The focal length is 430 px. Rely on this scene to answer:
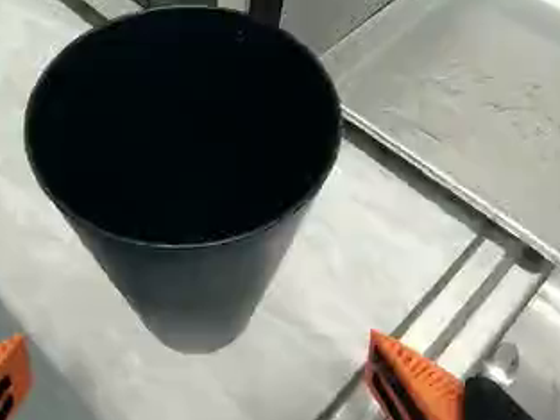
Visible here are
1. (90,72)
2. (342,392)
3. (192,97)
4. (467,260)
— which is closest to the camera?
(90,72)

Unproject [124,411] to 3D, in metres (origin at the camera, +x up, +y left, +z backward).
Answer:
(-0.115, 0.088, -0.223)

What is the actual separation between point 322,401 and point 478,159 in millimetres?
213

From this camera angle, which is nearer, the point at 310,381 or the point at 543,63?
the point at 310,381

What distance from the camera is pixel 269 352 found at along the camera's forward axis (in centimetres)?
25.4

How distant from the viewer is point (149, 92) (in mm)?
158

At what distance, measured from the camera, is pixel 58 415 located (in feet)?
2.776

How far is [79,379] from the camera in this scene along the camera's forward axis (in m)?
0.227

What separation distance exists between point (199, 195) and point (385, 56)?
0.820 ft

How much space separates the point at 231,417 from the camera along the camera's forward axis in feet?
0.760

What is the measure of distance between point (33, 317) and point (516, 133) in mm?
372

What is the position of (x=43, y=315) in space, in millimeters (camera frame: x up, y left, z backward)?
(-66, 147, -242)

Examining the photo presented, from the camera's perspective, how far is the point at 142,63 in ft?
0.487

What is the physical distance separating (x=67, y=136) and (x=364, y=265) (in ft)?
0.695

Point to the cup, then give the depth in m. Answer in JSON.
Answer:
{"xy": [201, 274], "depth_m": 0.115}

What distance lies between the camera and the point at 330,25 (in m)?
0.323

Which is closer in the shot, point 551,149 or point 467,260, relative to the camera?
point 467,260

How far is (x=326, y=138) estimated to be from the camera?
0.425 ft
